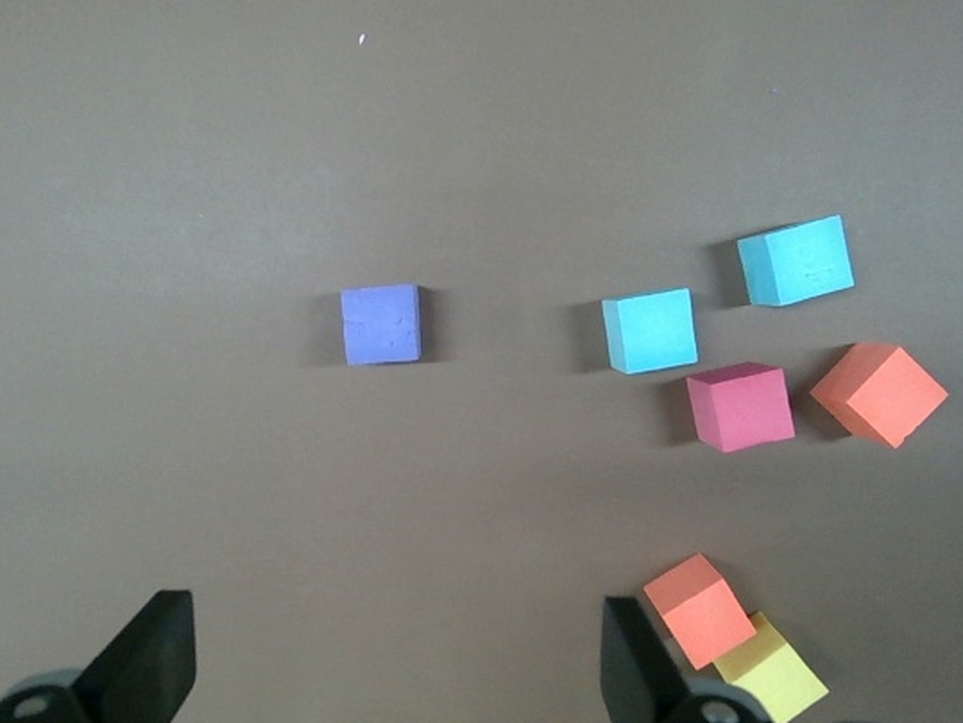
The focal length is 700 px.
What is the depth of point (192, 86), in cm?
59.9
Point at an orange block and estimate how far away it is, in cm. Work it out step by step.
Pixel: (876, 391)
Endpoints: (843, 357), (914, 428)
Size in the image = sqrt((914 - 843)^2 + (428 - 357)^2) = 100 px
Real size ≈ 8.0 cm
Depth = focal length * real size / size in the image = 700 * 8.0 / 100 = 56.0 cm
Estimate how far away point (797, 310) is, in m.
0.619
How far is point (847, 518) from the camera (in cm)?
64.0
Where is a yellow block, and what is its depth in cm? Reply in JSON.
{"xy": [765, 666], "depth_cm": 59.1}
